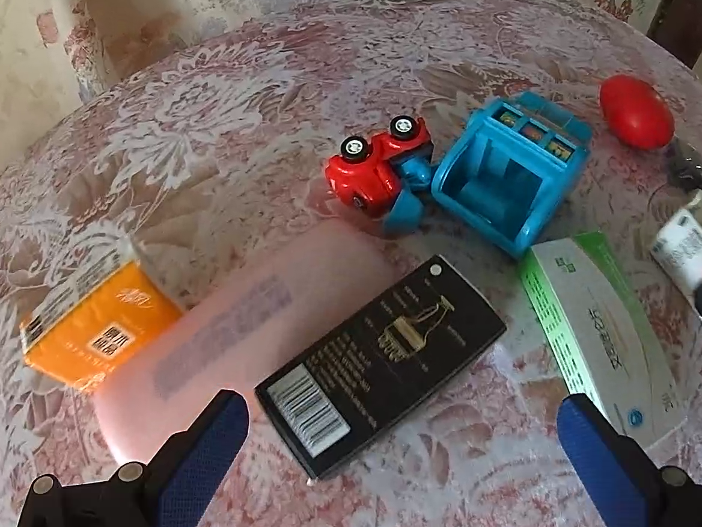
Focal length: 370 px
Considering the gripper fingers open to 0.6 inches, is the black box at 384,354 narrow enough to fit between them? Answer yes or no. no
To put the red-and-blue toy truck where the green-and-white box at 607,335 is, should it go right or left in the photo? right
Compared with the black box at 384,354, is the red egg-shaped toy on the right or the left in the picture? right
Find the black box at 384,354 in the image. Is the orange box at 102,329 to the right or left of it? left
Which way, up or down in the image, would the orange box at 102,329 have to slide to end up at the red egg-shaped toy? up
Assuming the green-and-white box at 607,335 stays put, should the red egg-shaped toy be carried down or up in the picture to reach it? down
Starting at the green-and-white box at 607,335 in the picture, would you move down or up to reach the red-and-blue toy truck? up
